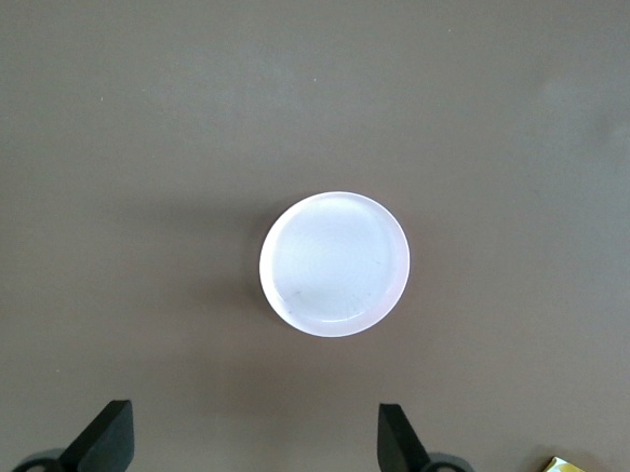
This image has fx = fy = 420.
From the end effector fingertips to the pink plate at (335, 264) it is 37.6 centimetres.
